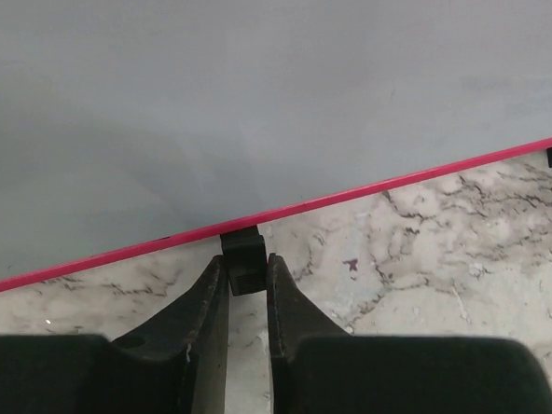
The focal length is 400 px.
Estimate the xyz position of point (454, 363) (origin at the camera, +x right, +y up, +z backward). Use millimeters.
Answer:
(15, -13, -35)

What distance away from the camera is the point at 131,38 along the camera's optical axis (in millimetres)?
142

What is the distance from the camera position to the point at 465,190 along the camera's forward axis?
181 mm

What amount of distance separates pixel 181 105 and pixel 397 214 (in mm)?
98

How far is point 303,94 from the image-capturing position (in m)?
0.157

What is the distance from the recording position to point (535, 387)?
3.4 centimetres

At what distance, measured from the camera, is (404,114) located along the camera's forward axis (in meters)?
0.168

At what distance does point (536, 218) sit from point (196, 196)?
0.158 m

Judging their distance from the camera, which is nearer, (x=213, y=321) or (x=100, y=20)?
(x=213, y=321)

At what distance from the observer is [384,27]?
16.2cm

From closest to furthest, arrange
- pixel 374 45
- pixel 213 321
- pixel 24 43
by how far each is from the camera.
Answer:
pixel 213 321 → pixel 24 43 → pixel 374 45

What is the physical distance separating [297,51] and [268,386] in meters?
0.132

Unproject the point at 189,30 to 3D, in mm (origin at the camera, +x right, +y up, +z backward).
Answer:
(-31, 64, -146)

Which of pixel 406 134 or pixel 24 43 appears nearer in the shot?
pixel 24 43

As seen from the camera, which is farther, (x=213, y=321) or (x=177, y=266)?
(x=177, y=266)

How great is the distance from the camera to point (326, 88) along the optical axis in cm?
15.9

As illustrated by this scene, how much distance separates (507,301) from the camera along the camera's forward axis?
0.621 ft

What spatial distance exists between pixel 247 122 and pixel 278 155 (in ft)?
0.056

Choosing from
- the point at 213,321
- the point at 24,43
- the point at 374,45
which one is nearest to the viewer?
the point at 213,321

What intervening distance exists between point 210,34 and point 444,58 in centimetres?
9.7

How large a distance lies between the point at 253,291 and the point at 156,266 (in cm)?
3.7

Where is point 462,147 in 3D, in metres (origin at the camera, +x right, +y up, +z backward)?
(0.081, 0.026, -0.176)

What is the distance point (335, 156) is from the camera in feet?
0.534
